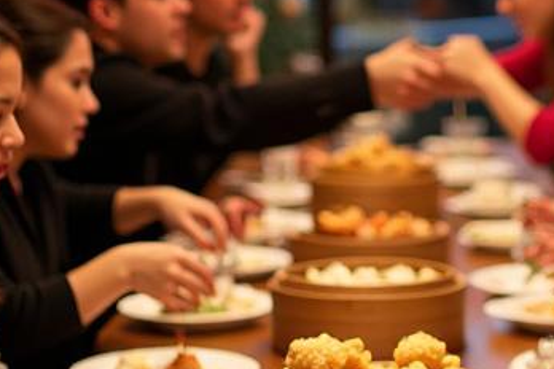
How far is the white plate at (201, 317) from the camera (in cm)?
335.4
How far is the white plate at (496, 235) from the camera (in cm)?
432.8
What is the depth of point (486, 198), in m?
4.941
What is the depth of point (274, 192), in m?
5.354
